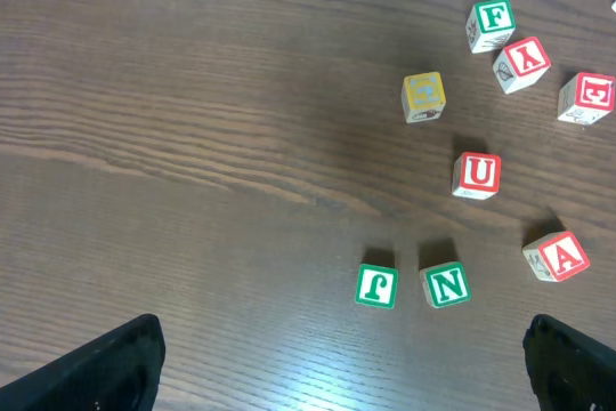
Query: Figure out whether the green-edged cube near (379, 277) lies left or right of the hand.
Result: Easy: right.
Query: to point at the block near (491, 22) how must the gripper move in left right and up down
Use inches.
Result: I'd say 5.1 inches right and 3.0 inches up.
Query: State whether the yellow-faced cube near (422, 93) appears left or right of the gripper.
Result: Right, that's it.
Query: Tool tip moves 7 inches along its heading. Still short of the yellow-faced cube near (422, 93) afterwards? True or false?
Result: true
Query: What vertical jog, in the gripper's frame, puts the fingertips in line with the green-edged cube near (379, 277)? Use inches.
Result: Move the gripper 4.0 inches down.
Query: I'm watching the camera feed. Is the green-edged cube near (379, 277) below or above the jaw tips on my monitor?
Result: In the image, the green-edged cube near (379, 277) is above the jaw tips.
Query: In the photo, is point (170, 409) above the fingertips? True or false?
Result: False.
